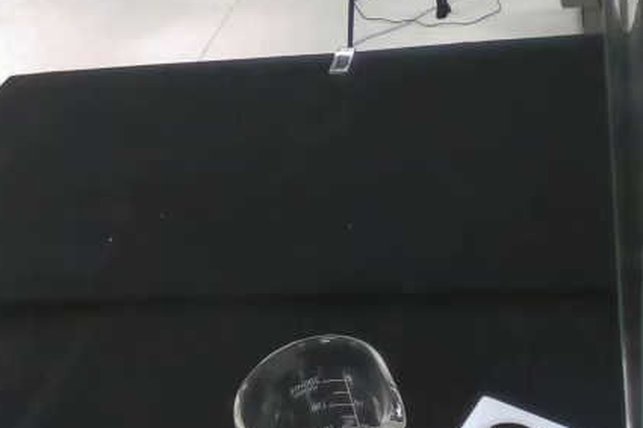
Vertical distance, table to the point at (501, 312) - 0.0 centimeters
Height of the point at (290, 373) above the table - 8.5 centimeters
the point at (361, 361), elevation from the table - 8.9 centimeters
